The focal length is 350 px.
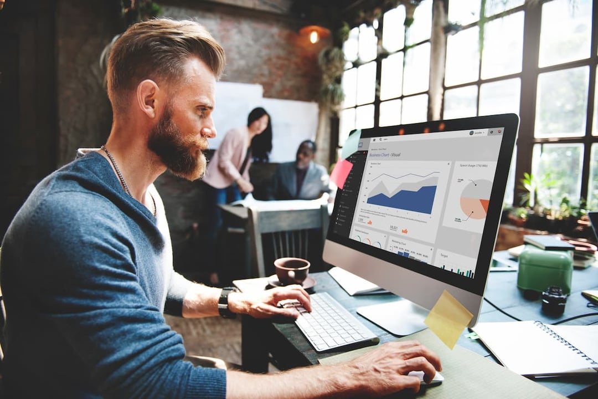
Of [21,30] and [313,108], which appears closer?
[21,30]

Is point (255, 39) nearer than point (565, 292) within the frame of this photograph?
No

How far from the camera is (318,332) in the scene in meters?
0.87

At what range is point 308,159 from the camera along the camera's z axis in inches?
156

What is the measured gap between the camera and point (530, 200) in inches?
99.6

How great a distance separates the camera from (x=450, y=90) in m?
3.20

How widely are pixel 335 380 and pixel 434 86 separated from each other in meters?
3.16

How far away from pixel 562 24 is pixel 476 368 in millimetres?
2634

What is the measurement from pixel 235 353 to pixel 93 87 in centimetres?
318

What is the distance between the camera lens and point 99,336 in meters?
0.58

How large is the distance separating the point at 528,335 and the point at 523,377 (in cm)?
20

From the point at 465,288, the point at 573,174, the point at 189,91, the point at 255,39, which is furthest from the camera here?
the point at 255,39

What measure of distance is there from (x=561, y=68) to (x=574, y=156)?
0.59 m

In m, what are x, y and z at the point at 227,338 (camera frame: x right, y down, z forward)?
(-0.52, 1.02, 2.57)

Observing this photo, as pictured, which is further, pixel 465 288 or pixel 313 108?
pixel 313 108

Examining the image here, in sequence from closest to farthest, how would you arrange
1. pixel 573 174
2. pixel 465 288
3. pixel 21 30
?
pixel 465 288 < pixel 573 174 < pixel 21 30

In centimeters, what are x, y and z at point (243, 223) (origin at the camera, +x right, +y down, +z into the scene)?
(-53, 23, 334)

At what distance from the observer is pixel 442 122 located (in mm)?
912

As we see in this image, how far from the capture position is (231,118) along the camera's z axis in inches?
173

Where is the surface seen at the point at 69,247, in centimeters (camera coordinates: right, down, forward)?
(-39, 8, 60)

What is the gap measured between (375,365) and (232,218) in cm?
293

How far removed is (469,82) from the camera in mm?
3006

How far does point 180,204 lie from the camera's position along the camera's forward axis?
13.9ft
